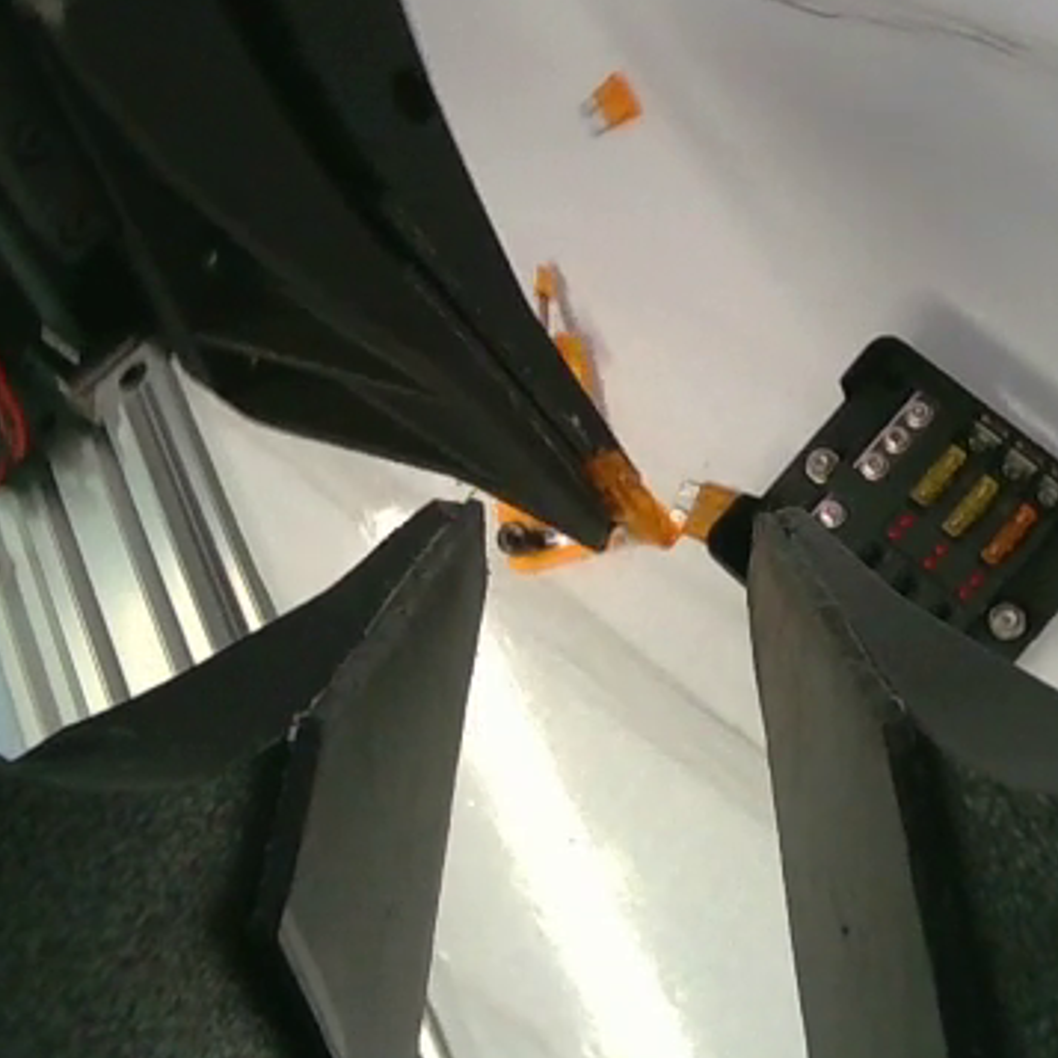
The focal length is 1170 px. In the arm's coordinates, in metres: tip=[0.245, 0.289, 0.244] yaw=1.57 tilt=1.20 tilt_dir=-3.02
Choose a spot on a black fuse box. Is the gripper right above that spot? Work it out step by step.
Black fuse box: pixel (946, 499)
Going straight down, the gripper lands at: (848, 655)
Gap right in the picture: about 0.034 m
Gap up in the picture: about 0.041 m
Picture right, in the arm's axes = (cos(yaw), sin(yaw)) = (cos(1.57), sin(1.57)) = (0.001, 1.000)
Picture up, in the arm's axes = (-sin(yaw), cos(yaw)) = (-1.000, 0.001)
Move = gap right * picture right + gap up * picture up = 0.034 * (0.001, 1.000) + 0.041 * (-1.000, 0.001) = (-0.041, 0.034) m
Target = tip + move = (0.245, 0.289) + (-0.041, 0.034) = (0.204, 0.323) m
Distance to move = sqrt((-0.041)^2 + 0.034^2) = 0.053 m
Lined up (within 0.02 m)? 0.053 >= 0.02, so no
